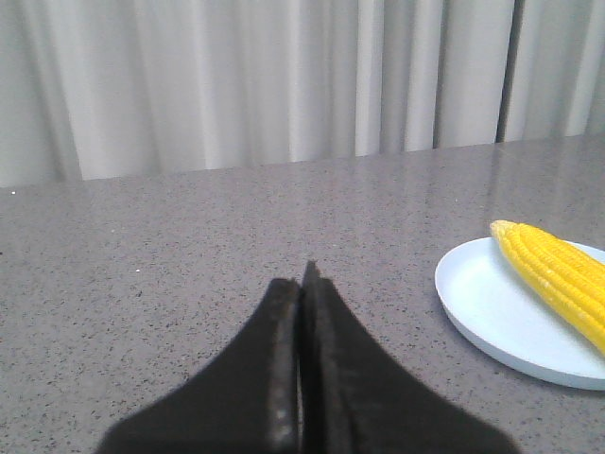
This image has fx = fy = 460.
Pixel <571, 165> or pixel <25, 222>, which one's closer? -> pixel <25, 222>
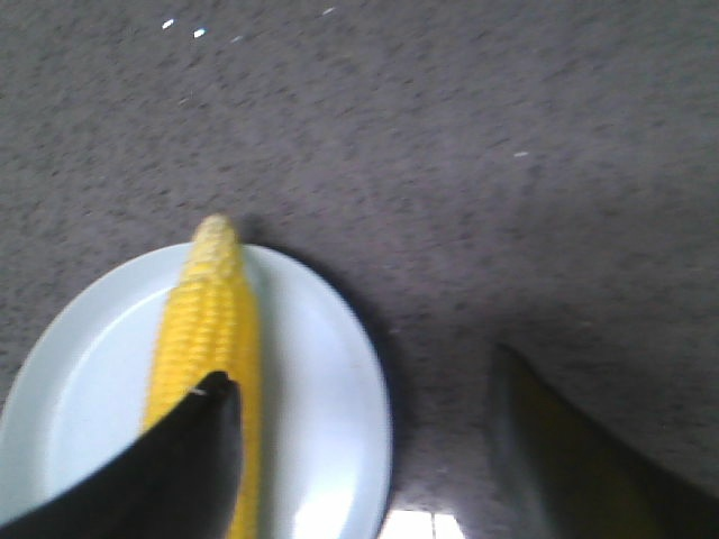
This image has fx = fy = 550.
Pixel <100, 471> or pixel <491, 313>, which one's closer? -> pixel <100, 471>
